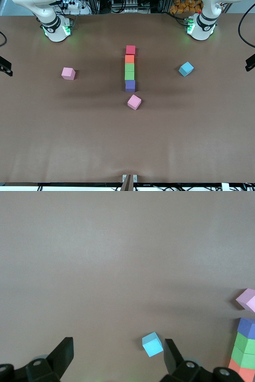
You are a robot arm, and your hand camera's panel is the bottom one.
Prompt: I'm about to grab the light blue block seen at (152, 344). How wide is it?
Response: 68mm.

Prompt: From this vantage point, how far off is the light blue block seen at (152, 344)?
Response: 589mm.

